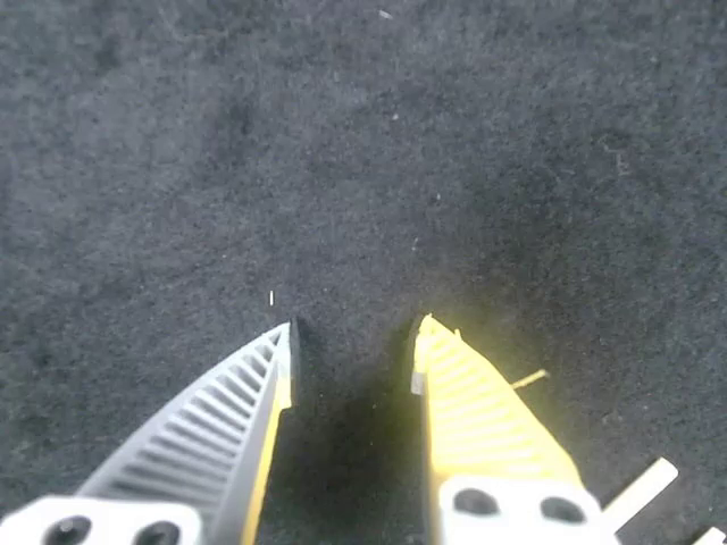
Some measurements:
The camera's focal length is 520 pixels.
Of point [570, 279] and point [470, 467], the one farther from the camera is point [570, 279].
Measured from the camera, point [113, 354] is 12 cm away.
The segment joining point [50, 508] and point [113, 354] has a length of 5 cm.
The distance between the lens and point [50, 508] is 7 cm.
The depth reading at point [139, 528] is 7 cm.
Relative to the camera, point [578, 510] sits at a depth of 7 cm.
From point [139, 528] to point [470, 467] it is 5 cm.
